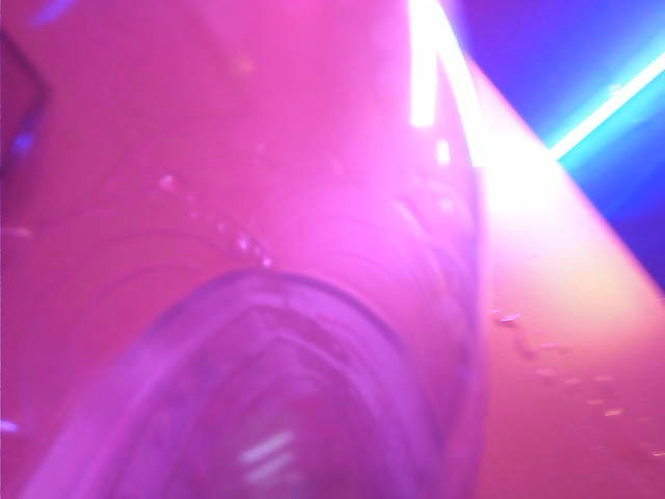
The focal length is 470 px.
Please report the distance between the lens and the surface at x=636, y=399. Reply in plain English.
The camera is separated from the surface at x=636, y=399 by 34.2 cm.
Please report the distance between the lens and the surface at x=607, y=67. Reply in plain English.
The camera is separated from the surface at x=607, y=67 by 145.0 cm.
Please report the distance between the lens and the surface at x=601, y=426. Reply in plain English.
The camera is separated from the surface at x=601, y=426 by 31.1 cm.
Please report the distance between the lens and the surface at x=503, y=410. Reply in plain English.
The camera is separated from the surface at x=503, y=410 by 28.0 cm.
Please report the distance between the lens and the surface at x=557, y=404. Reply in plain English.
The camera is separated from the surface at x=557, y=404 by 30.3 cm.
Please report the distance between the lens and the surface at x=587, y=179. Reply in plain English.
The camera is separated from the surface at x=587, y=179 by 158.2 cm.
